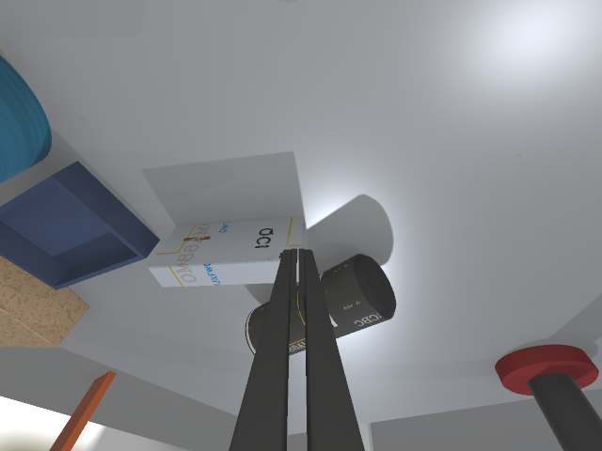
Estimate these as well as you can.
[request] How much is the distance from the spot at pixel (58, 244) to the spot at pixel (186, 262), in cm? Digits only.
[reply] 16
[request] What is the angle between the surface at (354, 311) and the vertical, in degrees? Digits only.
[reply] 66
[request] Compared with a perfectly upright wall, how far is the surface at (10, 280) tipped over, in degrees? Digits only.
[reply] 0
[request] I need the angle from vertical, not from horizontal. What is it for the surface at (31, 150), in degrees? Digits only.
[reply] 3
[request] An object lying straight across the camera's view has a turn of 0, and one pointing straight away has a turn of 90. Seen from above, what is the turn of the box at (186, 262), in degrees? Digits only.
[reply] 9
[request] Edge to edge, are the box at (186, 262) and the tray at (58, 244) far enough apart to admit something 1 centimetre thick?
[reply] Yes.
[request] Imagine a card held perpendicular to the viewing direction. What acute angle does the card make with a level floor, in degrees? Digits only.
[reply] 39
